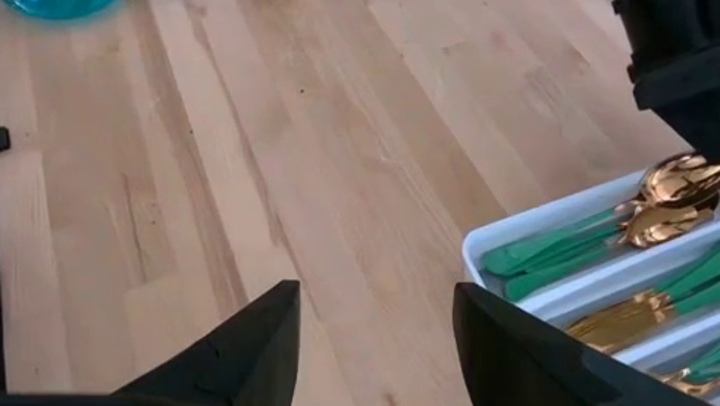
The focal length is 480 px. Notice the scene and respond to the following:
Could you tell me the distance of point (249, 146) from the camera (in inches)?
17.96

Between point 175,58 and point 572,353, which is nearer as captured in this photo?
point 572,353

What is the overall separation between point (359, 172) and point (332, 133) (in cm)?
5.3

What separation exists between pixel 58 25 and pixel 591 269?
0.61 metres

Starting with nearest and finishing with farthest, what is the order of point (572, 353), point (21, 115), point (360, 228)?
point (572, 353) → point (360, 228) → point (21, 115)

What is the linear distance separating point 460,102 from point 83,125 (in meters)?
0.38

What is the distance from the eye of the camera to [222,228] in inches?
16.14

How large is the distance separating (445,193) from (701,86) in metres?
0.20

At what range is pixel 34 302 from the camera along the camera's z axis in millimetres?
367

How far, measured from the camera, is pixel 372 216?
424mm

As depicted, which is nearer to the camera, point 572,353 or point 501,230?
point 572,353

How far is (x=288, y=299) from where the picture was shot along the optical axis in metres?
0.09

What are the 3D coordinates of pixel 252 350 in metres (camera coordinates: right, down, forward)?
(-0.016, 0.022, 0.069)

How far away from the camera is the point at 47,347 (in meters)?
0.35

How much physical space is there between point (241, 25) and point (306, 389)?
405mm

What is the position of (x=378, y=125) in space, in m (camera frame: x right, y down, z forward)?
(0.018, -0.076, 0.477)

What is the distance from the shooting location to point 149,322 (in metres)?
0.36

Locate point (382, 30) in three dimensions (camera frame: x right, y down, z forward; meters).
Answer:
(0.025, -0.196, 0.549)

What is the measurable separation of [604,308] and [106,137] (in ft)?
1.54

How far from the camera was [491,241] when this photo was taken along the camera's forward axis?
37.2cm

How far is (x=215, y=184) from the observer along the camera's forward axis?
433mm

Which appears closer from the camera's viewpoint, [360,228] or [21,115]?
[360,228]

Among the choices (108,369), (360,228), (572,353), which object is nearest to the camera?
(572,353)
